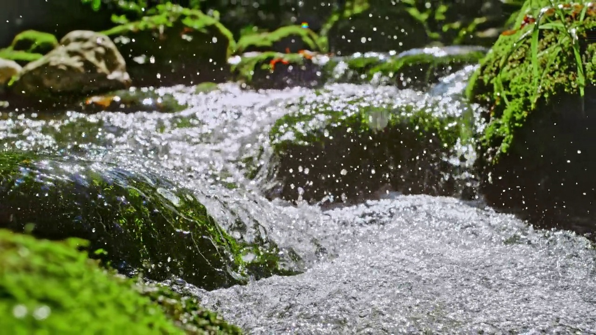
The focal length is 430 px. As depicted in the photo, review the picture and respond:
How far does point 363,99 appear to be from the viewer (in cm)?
436

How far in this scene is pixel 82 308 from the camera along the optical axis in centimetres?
64

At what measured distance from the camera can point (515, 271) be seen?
91.2 inches

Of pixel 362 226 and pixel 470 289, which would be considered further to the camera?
pixel 362 226

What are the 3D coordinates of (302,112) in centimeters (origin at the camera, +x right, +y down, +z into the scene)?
(4, -54, 427)

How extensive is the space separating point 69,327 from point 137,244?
1.53m

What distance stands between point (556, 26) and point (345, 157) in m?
1.84

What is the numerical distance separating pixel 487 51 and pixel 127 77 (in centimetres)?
544

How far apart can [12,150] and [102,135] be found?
1.33 m

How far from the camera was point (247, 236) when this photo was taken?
103 inches

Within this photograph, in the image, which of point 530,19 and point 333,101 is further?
point 333,101

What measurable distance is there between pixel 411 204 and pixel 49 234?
2521mm

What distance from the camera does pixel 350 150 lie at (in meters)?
3.90

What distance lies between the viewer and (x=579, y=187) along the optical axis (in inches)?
117

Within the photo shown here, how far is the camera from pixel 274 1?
33.1ft

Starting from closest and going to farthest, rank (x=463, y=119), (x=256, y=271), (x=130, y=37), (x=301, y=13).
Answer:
(x=256, y=271) < (x=463, y=119) < (x=130, y=37) < (x=301, y=13)

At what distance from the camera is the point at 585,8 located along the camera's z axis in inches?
117

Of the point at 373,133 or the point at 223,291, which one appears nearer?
the point at 223,291

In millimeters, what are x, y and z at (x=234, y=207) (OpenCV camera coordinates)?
(-415, 262, 2854)

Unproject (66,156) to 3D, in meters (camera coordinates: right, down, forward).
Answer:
(-1.45, -0.07, 2.71)

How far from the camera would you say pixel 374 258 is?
2.51 metres

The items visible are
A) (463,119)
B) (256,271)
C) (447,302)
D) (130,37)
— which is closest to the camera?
(447,302)

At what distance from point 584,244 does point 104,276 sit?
2.84 meters
